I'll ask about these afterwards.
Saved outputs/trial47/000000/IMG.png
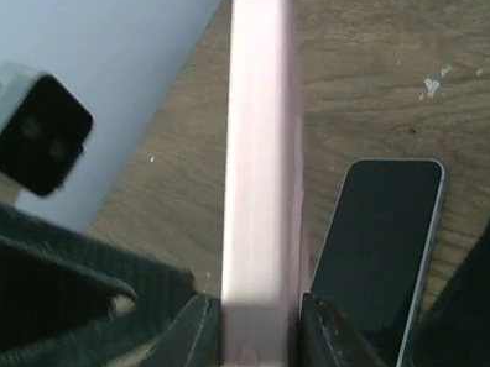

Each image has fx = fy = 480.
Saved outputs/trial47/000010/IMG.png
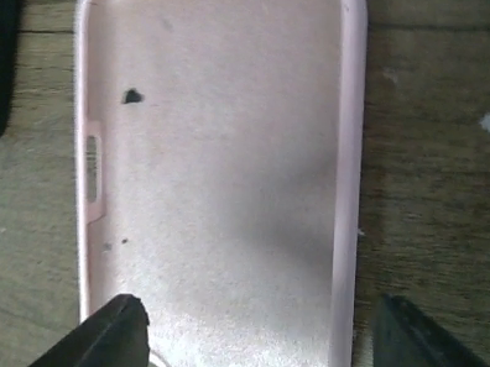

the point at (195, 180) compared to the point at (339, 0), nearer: point at (339, 0)
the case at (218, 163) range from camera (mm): 127
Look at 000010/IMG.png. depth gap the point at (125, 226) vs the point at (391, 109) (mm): 37
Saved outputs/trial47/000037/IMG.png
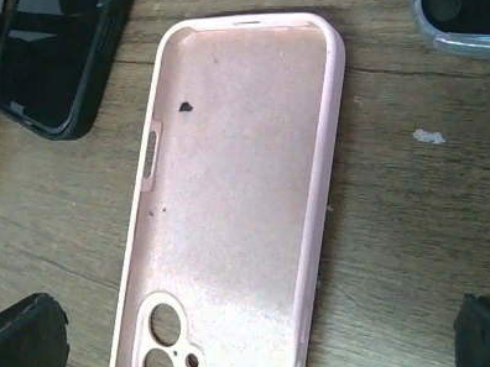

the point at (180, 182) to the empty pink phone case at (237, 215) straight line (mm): 29
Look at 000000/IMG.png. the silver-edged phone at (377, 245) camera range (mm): 301
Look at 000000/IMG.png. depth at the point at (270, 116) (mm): 96
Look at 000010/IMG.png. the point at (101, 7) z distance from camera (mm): 137
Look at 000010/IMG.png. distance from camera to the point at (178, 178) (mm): 133
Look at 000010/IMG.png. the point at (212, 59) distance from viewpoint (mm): 124
